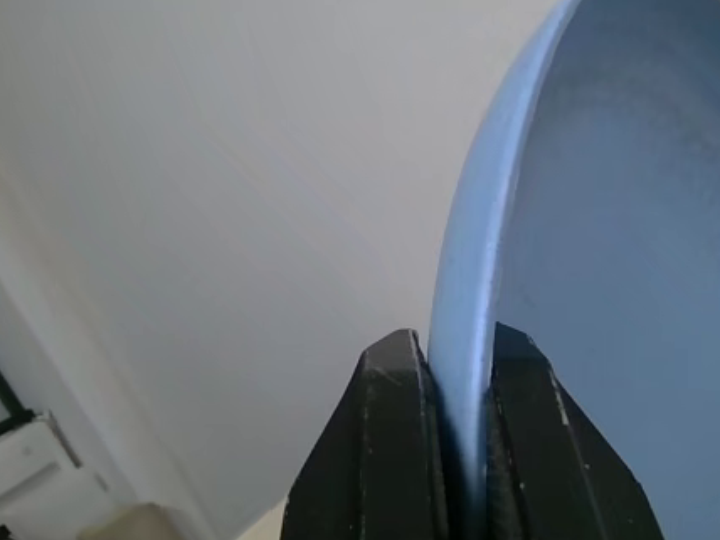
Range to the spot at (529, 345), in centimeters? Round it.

It's roughly 8 cm from the lens.

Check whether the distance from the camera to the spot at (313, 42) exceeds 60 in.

No

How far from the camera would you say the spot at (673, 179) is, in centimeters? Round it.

It's 16 cm away.

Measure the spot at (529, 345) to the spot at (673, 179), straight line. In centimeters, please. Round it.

About 10 cm apart.

